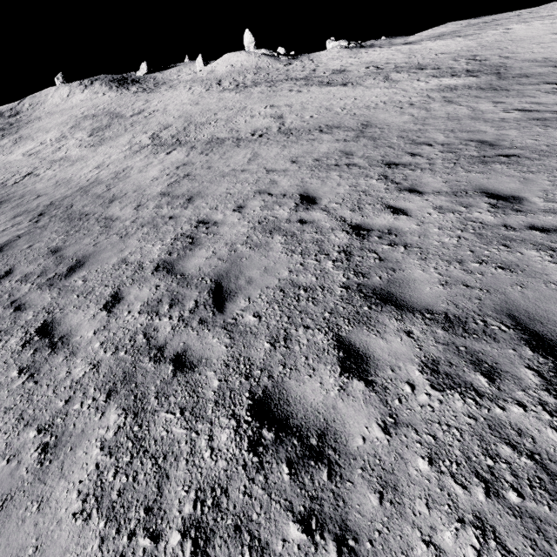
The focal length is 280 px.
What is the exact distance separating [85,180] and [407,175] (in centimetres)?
1625

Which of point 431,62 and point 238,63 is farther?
point 238,63

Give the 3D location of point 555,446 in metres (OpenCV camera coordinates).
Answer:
(2.06, 1.25, 2.07)

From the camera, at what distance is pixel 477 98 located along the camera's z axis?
43.6 ft

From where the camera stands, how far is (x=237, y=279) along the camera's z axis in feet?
15.6

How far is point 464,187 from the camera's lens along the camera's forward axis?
6246mm

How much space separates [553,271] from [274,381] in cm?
387

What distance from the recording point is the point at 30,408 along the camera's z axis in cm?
321

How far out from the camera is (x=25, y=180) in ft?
61.3

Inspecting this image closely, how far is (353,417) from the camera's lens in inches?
98.7

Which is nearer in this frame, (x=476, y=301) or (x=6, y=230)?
(x=476, y=301)

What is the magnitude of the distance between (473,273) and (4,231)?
13879 mm

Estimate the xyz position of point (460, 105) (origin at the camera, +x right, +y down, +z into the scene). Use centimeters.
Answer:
(840, -796, 1284)

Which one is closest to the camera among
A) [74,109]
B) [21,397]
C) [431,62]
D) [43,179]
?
[21,397]

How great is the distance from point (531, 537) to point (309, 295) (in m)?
2.93

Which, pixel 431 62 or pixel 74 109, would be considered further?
pixel 74 109

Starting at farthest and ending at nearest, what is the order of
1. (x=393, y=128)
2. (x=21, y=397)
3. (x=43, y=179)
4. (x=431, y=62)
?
(x=431, y=62)
(x=43, y=179)
(x=393, y=128)
(x=21, y=397)

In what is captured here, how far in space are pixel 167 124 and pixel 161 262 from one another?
23.9m

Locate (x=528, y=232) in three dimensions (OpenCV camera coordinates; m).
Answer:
(4.03, -0.74, 4.48)

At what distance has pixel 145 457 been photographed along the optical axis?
252 cm

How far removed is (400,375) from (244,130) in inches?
715

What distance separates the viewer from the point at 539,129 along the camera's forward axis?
8.54 meters

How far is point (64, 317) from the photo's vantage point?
185 inches
